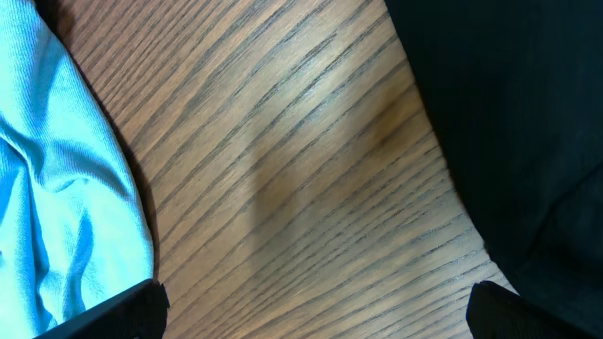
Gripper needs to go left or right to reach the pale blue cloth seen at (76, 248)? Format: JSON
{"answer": "left"}

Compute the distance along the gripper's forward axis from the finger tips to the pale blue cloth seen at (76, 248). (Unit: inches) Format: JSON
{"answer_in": 3}

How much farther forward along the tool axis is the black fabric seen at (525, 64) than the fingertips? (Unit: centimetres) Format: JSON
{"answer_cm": 6}

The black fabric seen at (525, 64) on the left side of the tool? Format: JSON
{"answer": false}

